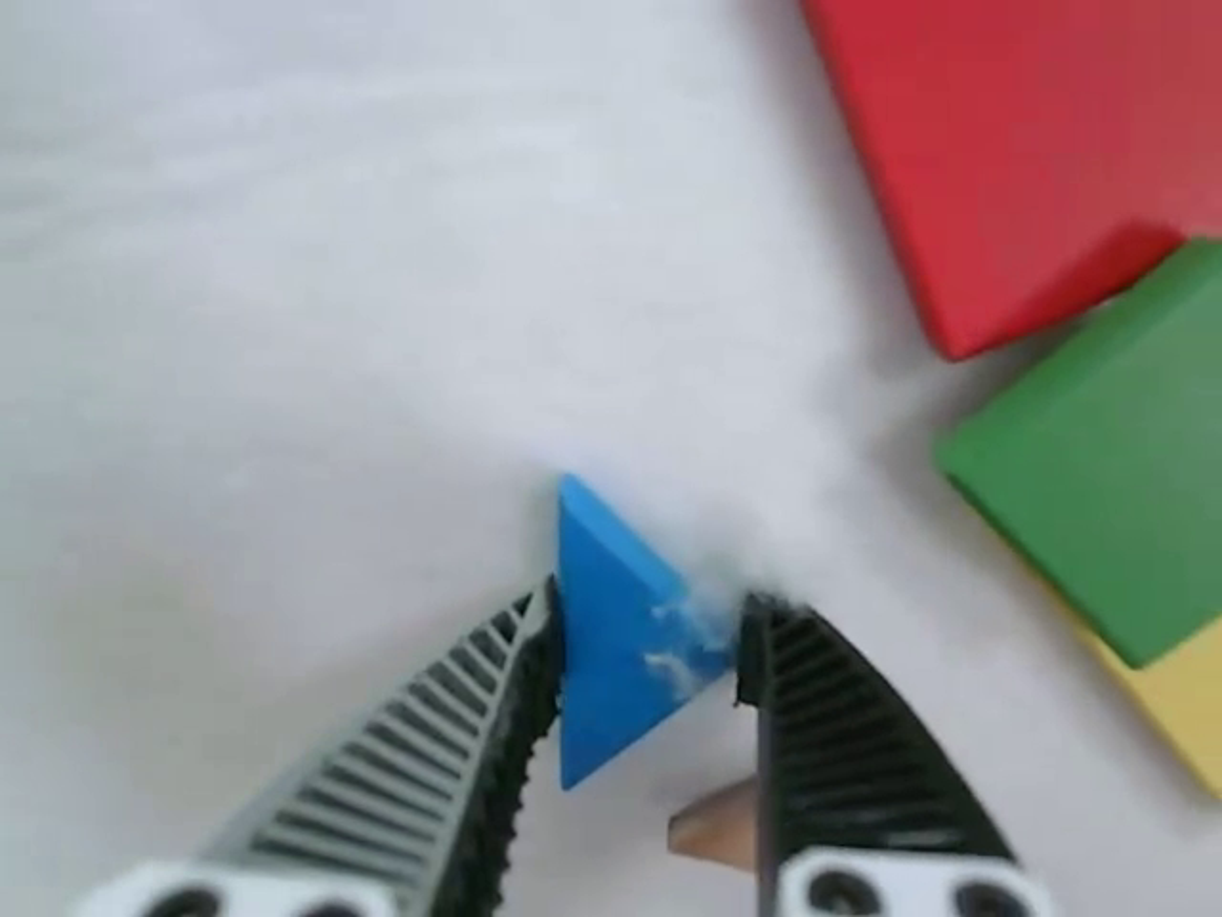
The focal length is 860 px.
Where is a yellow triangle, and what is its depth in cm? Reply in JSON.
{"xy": [1188, 713], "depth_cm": 11.4}
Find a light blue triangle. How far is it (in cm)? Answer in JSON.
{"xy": [615, 658], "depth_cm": 11.6}
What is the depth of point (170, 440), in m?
0.110
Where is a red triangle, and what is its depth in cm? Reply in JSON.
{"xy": [1033, 153], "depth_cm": 9.1}
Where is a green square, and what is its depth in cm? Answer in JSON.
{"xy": [1108, 480], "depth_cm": 9.4}
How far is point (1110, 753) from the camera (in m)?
0.119
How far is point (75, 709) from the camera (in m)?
0.125
